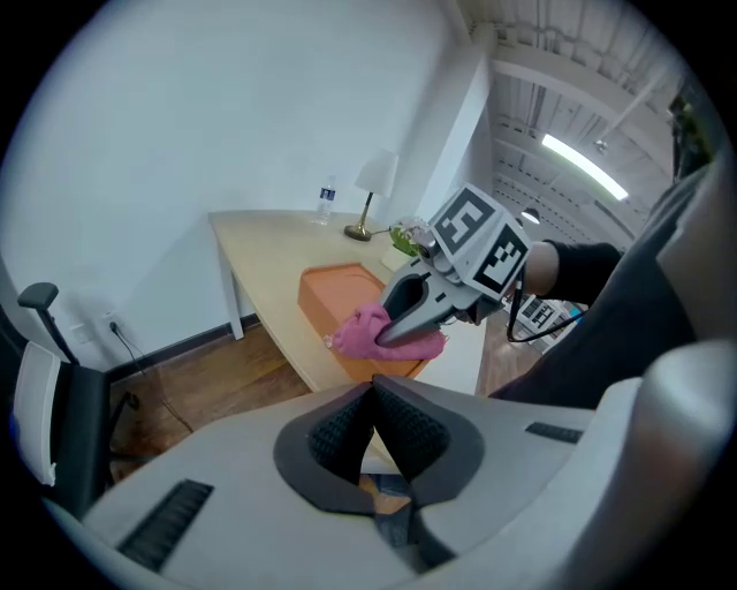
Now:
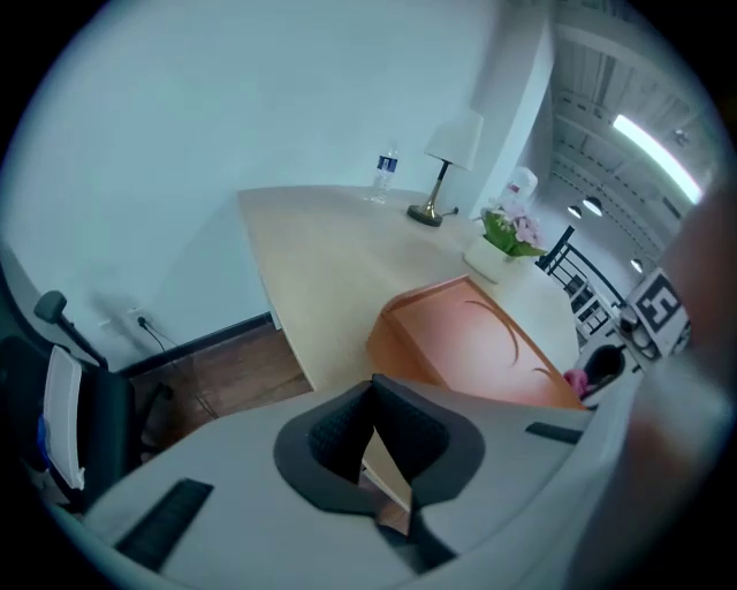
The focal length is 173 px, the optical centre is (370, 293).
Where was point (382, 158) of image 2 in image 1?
[323, 190]
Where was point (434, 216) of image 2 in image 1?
[365, 233]
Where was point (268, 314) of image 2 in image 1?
[229, 324]
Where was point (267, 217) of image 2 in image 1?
[235, 234]
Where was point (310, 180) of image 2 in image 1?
[267, 206]
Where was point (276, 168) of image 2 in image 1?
[241, 196]
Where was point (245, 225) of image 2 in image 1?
[219, 239]
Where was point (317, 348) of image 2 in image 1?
[267, 303]
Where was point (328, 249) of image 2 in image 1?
[278, 256]
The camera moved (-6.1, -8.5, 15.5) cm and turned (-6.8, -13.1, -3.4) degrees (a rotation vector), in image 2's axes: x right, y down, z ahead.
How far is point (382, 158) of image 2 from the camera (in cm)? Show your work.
Match in image 1: (323, 190)
Lens distortion: too large to triangulate
Estimated depth ≈ 47.9 cm
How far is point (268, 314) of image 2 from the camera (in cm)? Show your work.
Match in image 1: (229, 324)
Lens distortion: too large to triangulate
Estimated depth ≈ 87.7 cm
